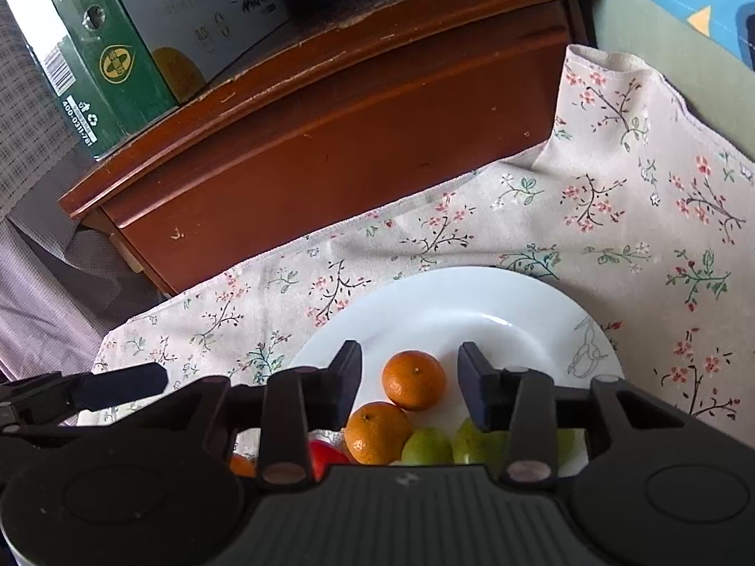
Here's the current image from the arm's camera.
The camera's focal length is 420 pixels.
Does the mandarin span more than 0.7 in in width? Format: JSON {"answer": true}
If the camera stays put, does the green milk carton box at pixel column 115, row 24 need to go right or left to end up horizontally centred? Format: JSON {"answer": "right"}
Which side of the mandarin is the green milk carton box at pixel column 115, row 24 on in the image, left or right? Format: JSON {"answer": "left"}
